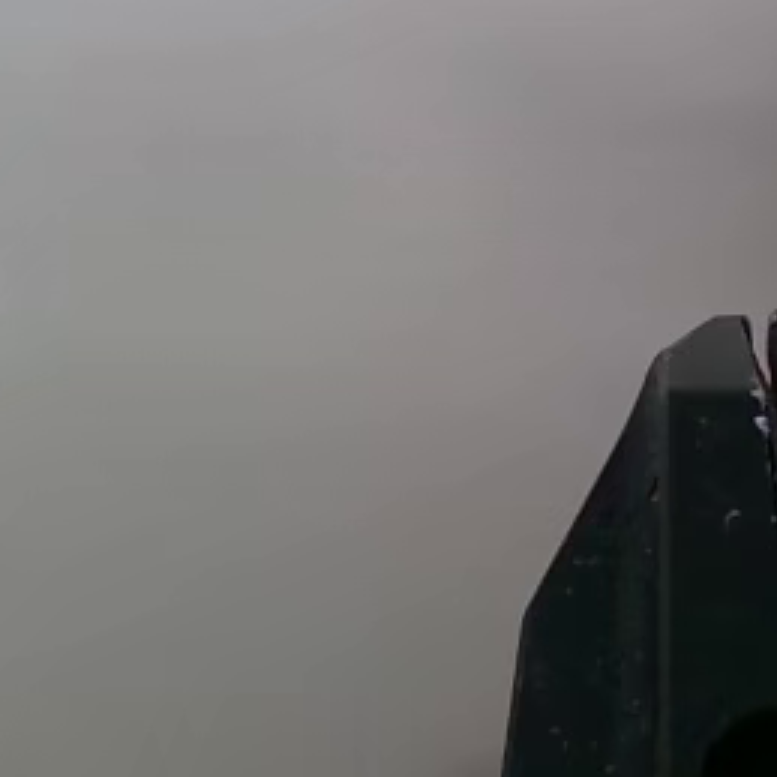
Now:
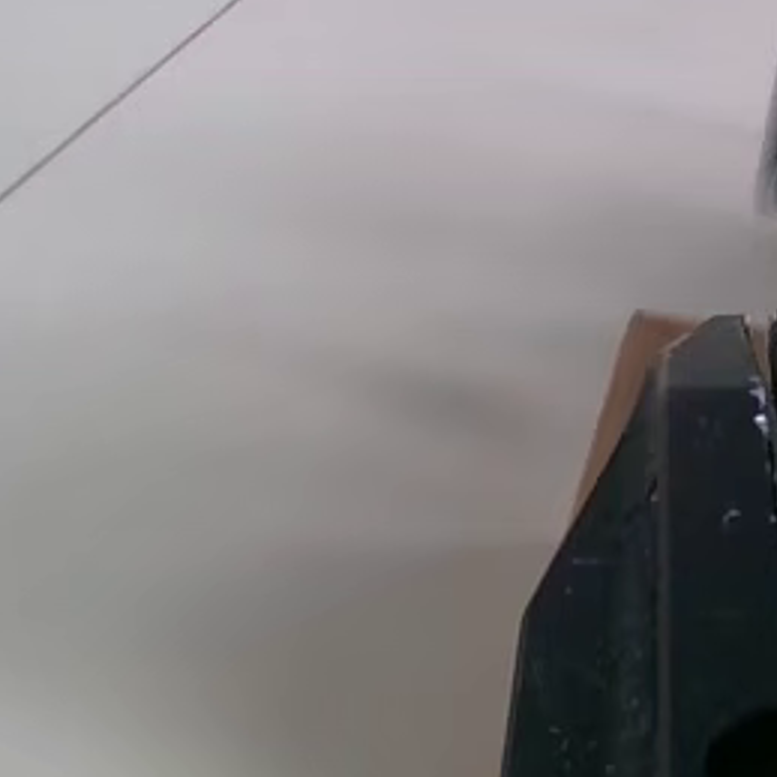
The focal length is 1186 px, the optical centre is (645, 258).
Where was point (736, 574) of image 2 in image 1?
on the gripper
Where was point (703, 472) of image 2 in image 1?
on the gripper
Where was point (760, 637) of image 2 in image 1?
on the gripper
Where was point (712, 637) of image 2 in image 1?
on the gripper
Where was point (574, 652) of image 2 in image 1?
on the gripper
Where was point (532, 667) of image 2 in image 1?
on the gripper
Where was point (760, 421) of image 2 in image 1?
on the gripper
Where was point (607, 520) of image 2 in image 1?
on the gripper
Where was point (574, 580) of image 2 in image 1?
on the gripper
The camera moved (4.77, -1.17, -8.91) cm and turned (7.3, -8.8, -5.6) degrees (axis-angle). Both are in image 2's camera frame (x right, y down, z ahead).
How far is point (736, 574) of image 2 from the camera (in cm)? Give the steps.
Match in image 1: it moves with the camera, so can't triangulate
Estimated depth: about 6.3 cm
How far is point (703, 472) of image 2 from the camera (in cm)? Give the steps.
Match in image 1: it moves with the camera, so can't triangulate
Estimated depth: about 7.0 cm
